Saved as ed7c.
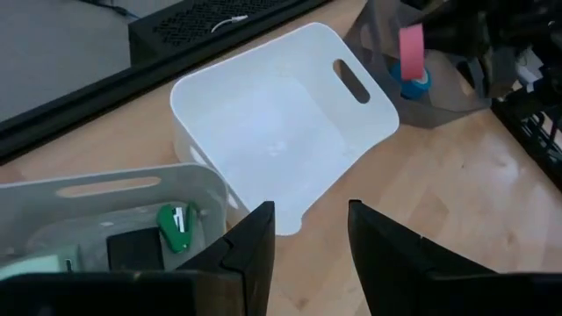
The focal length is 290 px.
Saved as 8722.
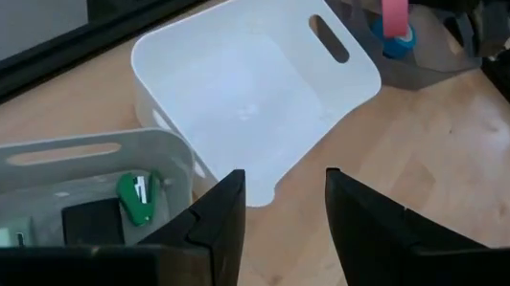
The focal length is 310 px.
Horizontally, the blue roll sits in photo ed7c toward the right.
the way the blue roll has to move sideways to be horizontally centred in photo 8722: left.
